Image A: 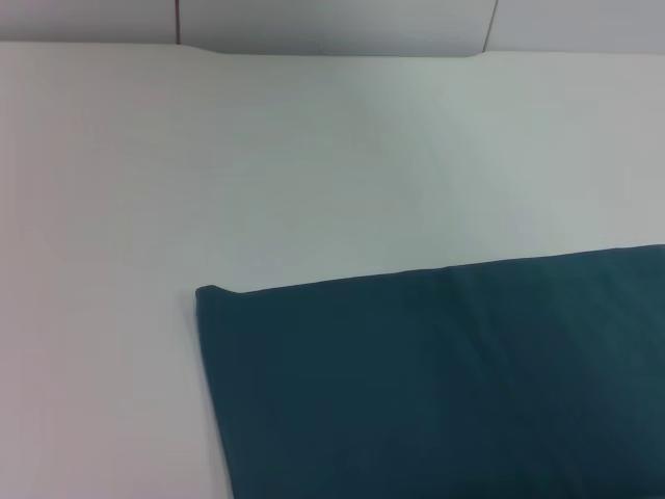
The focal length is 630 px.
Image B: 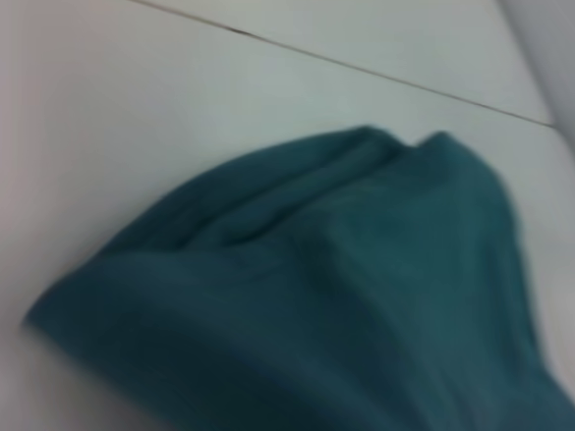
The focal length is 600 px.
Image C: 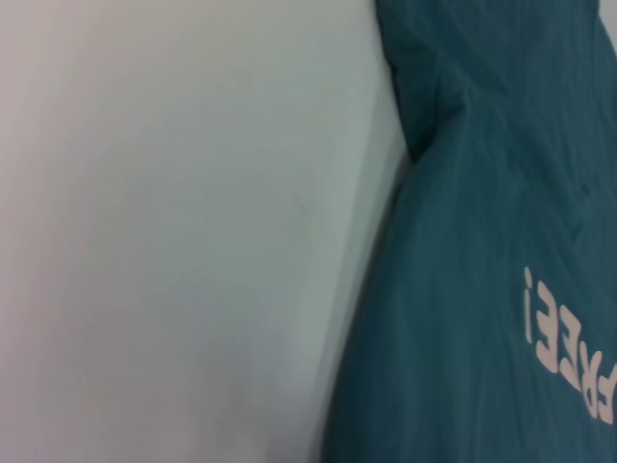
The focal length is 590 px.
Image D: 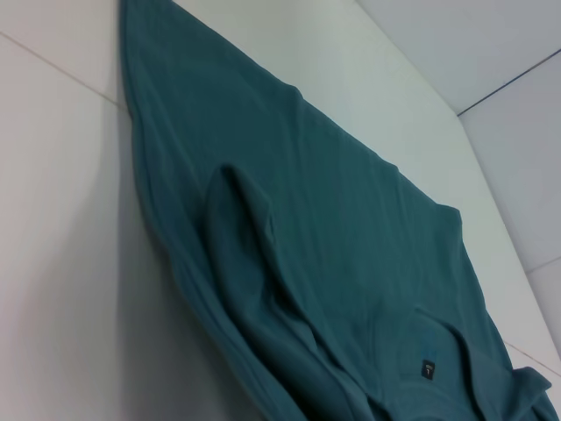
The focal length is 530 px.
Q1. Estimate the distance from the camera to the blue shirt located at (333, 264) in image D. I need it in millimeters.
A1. 415

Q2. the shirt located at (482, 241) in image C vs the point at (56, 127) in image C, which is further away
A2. shirt located at (482, 241) in image C

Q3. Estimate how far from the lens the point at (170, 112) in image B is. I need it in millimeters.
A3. 277

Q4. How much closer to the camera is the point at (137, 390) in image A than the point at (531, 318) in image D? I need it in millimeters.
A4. 452

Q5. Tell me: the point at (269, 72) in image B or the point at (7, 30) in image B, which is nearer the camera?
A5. point at (7, 30) in image B

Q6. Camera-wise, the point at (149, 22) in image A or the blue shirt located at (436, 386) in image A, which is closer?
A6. blue shirt located at (436, 386) in image A

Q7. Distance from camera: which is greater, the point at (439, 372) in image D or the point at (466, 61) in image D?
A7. point at (466, 61) in image D

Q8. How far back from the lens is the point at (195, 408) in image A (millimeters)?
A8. 352

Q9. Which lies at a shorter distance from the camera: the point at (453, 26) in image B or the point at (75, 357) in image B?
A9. point at (75, 357) in image B

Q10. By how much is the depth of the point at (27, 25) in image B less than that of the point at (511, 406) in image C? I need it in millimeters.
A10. 57

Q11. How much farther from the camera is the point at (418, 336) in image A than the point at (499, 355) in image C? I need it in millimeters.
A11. 107

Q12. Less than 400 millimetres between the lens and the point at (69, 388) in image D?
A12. Yep.

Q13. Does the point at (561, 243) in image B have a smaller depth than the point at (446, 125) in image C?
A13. Nope.

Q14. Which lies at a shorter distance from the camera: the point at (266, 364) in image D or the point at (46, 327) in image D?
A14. point at (46, 327) in image D

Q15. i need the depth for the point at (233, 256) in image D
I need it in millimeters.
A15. 314

